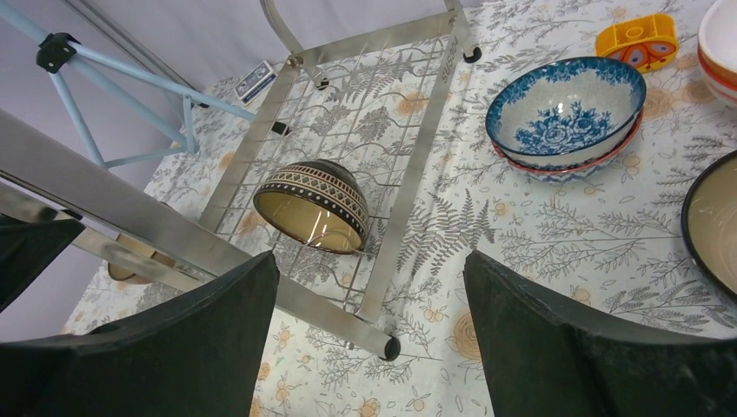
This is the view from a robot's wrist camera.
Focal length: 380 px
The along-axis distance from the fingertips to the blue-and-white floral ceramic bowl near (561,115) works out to 21.5 cm.
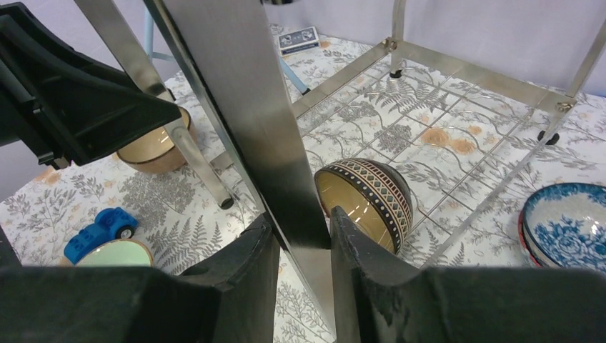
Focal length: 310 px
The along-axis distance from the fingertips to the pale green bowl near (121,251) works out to 9.0 cm.
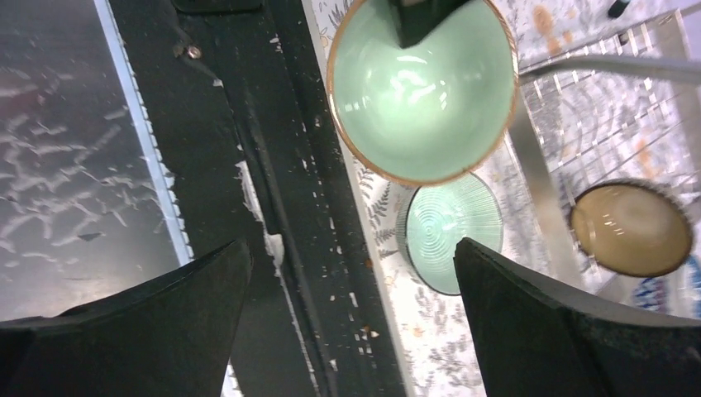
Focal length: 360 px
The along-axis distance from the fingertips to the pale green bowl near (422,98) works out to 13.3 cm.
